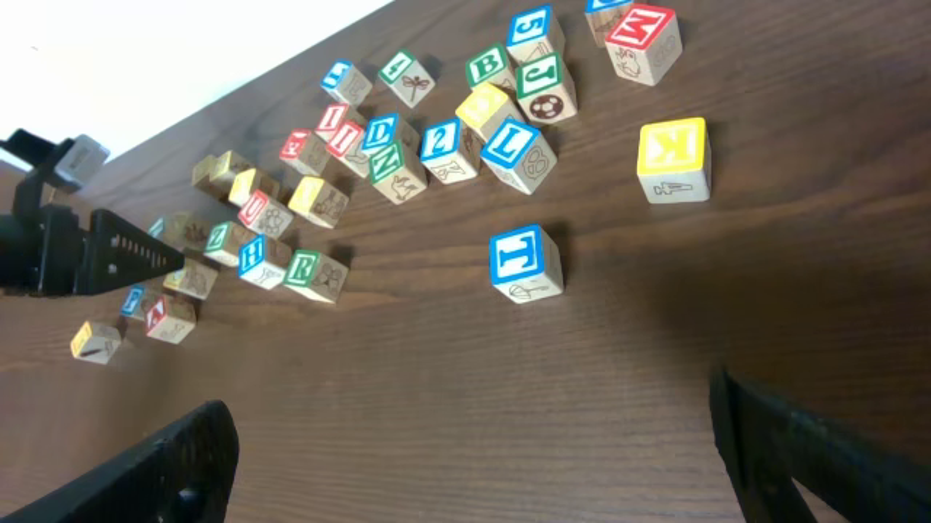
- line length the blue-faced cube located at (525, 263) to the wooden cube located at (674, 159): 9 centimeters
- the blue-faced cube located at (525, 263) measured width: 4 centimeters
